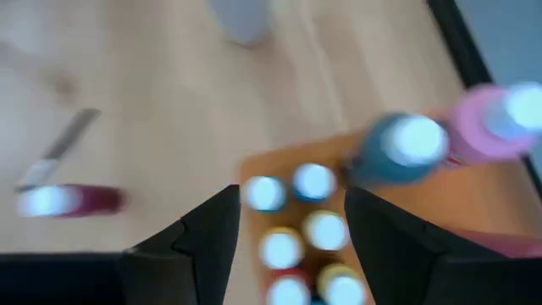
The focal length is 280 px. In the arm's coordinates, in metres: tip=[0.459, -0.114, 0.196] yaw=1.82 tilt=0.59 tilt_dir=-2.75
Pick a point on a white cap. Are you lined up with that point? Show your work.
White cap: at (415, 140)
Going straight down, the gripper lands at: (295, 208)
Gap right in the picture ~ 0.069 m
Gap up in the picture ~ 0.035 m
Picture right, in the arm's axes = (cos(yaw), sin(yaw)) = (cos(1.82), sin(1.82)) = (-0.247, 0.969)
Picture up, in the arm's axes = (-sin(yaw), cos(yaw)) = (-0.969, -0.247)
Move = gap right * picture right + gap up * picture up = 0.069 * (-0.247, 0.969) + 0.035 * (-0.969, -0.247) = (-0.051, 0.058) m
Goal = tip + move = (0.459, -0.114) + (-0.051, 0.058) = (0.408, -0.056) m
Length of the move = sqrt((-0.051)**2 + 0.058**2) = 0.077 m
Lined up (within 0.02 m)? 0.077 >= 0.02, so no
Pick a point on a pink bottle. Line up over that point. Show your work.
Pink bottle: at (494, 124)
Going straight down, the gripper lands at: (295, 208)
Gap right in the picture ~ 0.124 m
Gap up in the picture ~ 0.048 m
Picture right, in the arm's axes = (cos(yaw), sin(yaw)) = (cos(1.82), sin(1.82)) = (-0.247, 0.969)
Picture up, in the arm's axes = (-sin(yaw), cos(yaw)) = (-0.969, -0.247)
Move = gap right * picture right + gap up * picture up = 0.124 * (-0.247, 0.969) + 0.048 * (-0.969, -0.247) = (-0.077, 0.108) m
Goal = tip + move = (0.459, -0.114) + (-0.077, 0.108) = (0.382, -0.006) m
Length of the move = sqrt((-0.077)**2 + 0.108**2) = 0.133 m
Lined up to begin with (within 0.02 m)? 0.133 >= 0.02, so no
